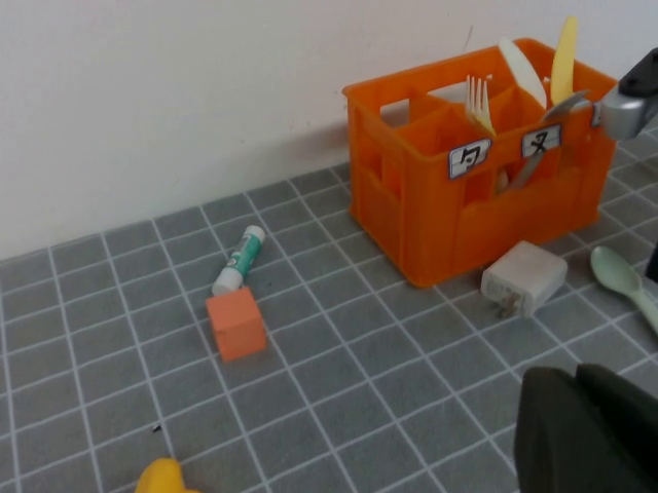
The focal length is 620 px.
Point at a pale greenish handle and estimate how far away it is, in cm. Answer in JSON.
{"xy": [648, 307], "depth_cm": 48.3}
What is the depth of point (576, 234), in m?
0.564
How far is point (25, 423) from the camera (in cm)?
45.9
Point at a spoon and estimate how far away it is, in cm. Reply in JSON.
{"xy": [613, 271], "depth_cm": 52.1}
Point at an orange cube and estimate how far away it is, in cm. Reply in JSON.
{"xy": [236, 318], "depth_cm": 47.3}
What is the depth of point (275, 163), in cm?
66.9
